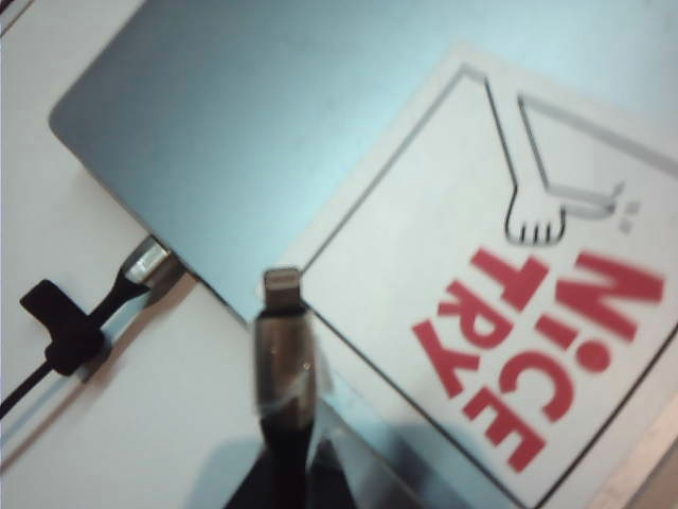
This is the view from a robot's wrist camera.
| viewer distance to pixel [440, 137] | 13.0 cm. |
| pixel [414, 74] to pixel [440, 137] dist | 2.3 cm. |
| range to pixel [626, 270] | 10.4 cm. |
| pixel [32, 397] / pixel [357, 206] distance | 14.0 cm. |
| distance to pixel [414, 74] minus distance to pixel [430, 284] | 2.2 cm. |
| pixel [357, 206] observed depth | 13.1 cm. |
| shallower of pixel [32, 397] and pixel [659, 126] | Pixel [659, 126]. |
